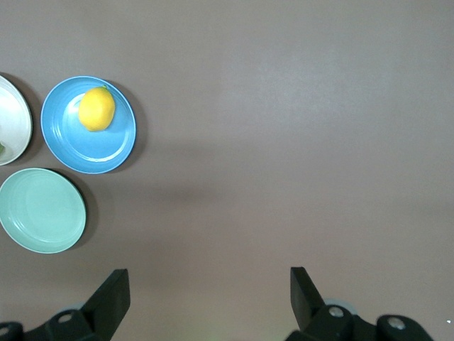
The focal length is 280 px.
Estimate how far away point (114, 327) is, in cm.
12.8
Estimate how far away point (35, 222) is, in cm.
62.3
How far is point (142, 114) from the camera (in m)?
0.577
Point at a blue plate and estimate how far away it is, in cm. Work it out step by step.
Pixel: (87, 152)
Edge pixels: (88, 76), (88, 172)
Apparent size = 172 - 76 = 96 px
True size ~ 19.8 cm
Distance = focal length * true size / apparent size = 280 * 19.8 / 96 = 57.8 cm
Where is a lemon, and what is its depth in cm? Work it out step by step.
Pixel: (96, 106)
Edge pixels: (96, 87), (96, 131)
Apparent size = 131 - 87 = 44 px
True size ~ 8.1 cm
Distance = focal length * true size / apparent size = 280 * 8.1 / 44 = 51.5 cm
